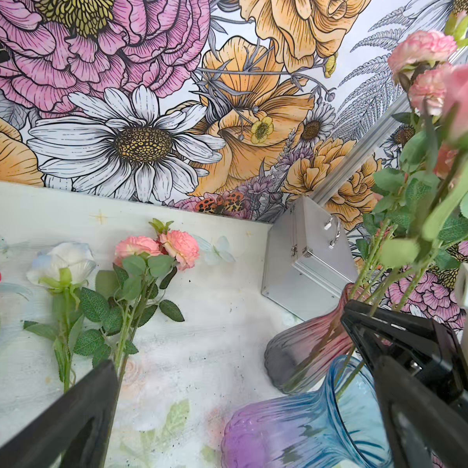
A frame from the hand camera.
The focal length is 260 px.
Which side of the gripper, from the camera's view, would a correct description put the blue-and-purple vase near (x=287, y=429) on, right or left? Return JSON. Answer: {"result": "right"}
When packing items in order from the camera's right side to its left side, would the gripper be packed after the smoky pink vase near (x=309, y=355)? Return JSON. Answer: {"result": "yes"}
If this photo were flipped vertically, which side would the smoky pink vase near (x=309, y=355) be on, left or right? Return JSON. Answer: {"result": "right"}
